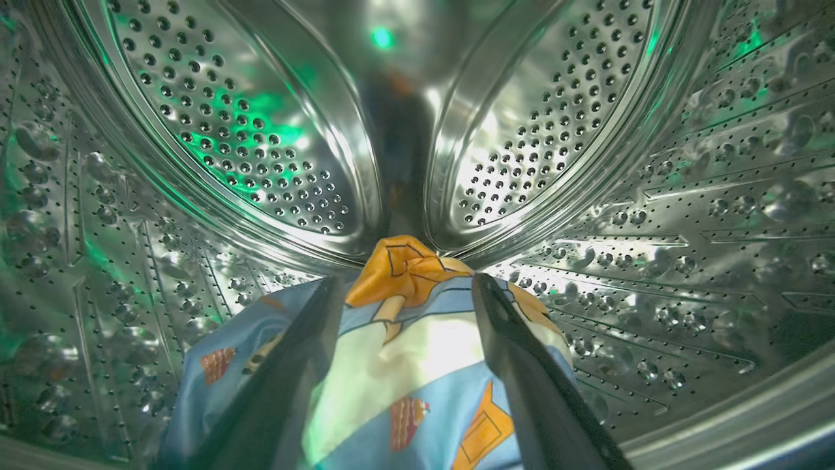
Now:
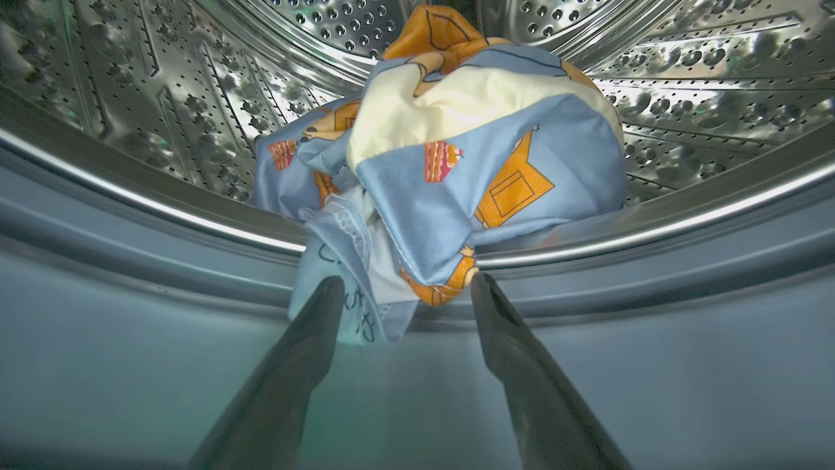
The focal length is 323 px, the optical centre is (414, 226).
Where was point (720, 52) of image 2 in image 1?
[628, 257]
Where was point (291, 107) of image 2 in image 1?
[232, 284]
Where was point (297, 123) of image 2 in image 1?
[239, 324]
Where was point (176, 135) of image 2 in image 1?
[87, 333]
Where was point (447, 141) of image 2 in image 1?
[412, 396]
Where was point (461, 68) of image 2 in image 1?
[426, 317]
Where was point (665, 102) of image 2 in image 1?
[590, 295]
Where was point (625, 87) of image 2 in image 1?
[552, 276]
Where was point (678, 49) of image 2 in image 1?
[592, 249]
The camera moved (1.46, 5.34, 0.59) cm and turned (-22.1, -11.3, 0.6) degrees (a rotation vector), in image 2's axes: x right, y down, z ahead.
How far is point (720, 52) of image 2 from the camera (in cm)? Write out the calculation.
In image 1: (628, 257)
Lens distortion: too large to triangulate
Depth ≈ 22.6 cm
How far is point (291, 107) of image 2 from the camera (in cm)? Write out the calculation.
In image 1: (232, 284)
Lens distortion: small
With the camera's turn undone = (232, 284) rotated by (22.1, 11.3, -0.6) degrees = (308, 159)
Disparity in y = 159 - 107 = 52 px
Pixels from centre = 159 - 226 = -67 px
Depth = (focal length × move down - pixels from centre × move ahead) / disparity = (323 × 5.34 - (-67) × 0.59) / 52 = (1724.82 - (-39.53)) / 52 = 1764.35 / 52 = 33.9 cm
